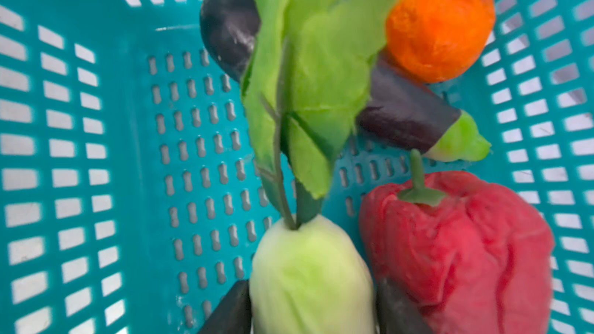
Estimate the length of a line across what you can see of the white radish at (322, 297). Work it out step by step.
True size: about 4.0 cm
Opposite edges: (251, 302), (373, 295)
Size in the image = sqrt((373 - 251)^2 + (302 - 295)^2) = 122 px
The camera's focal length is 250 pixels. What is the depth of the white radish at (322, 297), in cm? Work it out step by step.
Distance = focal length * true size / size in the image = 250 * 4.0 / 122 = 8.2 cm
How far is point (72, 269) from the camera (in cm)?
8.9
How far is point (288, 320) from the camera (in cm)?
7.4
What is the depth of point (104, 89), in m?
0.12
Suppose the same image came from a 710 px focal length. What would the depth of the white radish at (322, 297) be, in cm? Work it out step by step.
Distance = focal length * true size / size in the image = 710 * 4.0 / 122 = 23.3 cm
